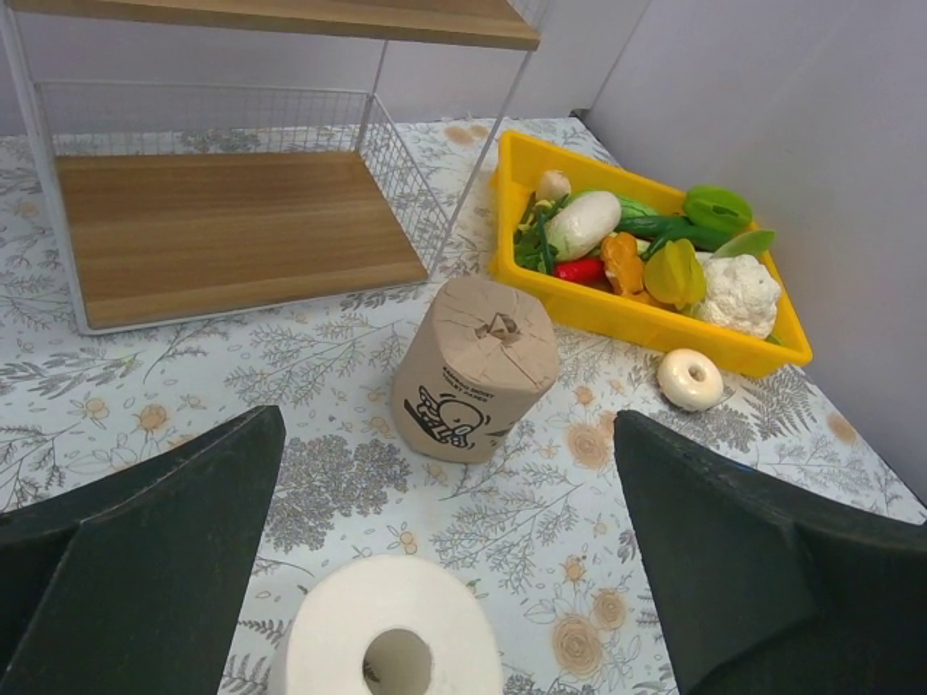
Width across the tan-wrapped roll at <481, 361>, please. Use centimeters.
about 9.7 centimetres
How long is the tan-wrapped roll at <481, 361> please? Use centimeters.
about 14.4 centimetres
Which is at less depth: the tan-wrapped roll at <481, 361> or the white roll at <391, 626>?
the white roll
